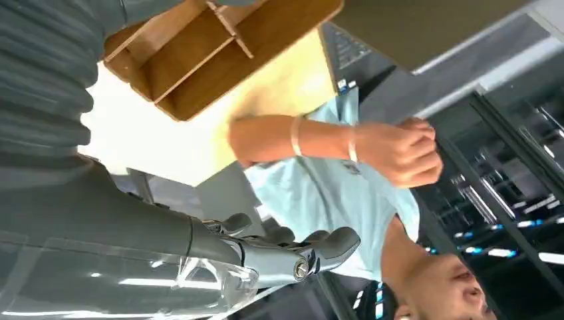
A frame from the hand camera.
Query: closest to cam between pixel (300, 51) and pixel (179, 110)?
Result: pixel (179, 110)
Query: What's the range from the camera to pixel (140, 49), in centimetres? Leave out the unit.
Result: 28.1
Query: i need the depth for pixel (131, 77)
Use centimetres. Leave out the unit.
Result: 26.5
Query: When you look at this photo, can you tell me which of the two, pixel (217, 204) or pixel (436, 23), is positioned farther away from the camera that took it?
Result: pixel (217, 204)
